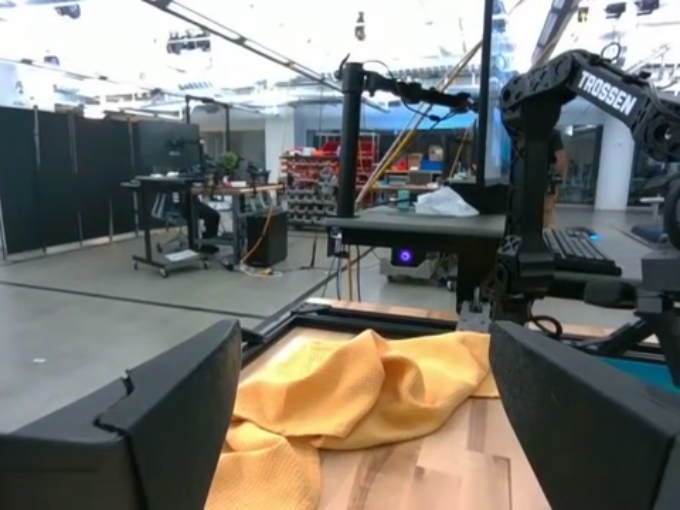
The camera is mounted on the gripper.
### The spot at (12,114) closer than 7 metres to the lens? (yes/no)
Yes.

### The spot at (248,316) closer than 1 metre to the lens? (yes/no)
No.

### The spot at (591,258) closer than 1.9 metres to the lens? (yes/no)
Yes.

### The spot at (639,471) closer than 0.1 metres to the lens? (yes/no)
Yes.

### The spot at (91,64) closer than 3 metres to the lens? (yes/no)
No.

